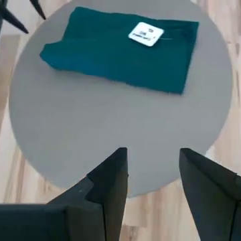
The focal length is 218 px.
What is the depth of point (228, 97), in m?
0.317
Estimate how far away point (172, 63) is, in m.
0.332
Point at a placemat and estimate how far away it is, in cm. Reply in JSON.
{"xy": [122, 127], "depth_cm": 33.6}
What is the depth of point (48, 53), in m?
0.367
